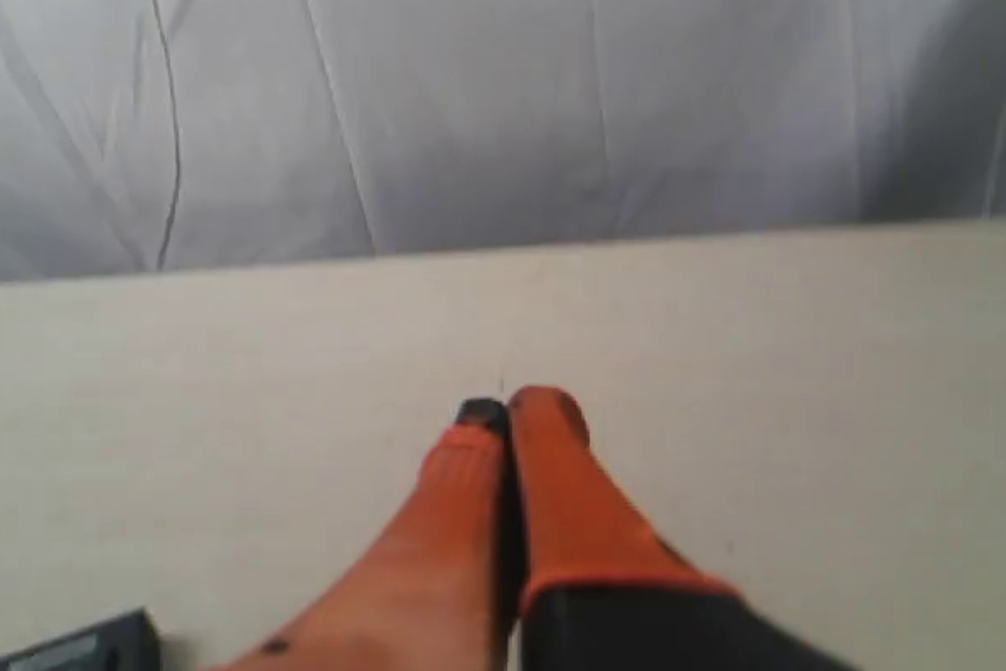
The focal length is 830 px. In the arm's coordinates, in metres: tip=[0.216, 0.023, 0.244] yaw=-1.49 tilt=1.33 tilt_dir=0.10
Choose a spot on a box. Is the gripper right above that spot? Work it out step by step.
Box: at (71, 651)
Spot straight below the gripper: below the image
Gap right in the image: about -0.217 m
Gap up in the image: about 0.130 m
Image right, in the arm's axes = (cos(yaw), sin(yaw)) = (cos(-1.49), sin(-1.49)) = (0.081, -0.997)
Image up, in the arm's axes = (-sin(yaw), cos(yaw)) = (0.997, 0.081)
Move = gap right * image right + gap up * image up = -0.217 * (0.081, -0.997) + 0.130 * (0.997, 0.081) = (0.112, 0.227) m
Target = tip + move = (0.216, 0.023) + (0.112, 0.227) = (0.328, 0.250) m
Length of the move = sqrt(0.112^2 + 0.227^2) = 0.253 m
Lined up (within 0.02 m)? 0.253 >= 0.02, so no
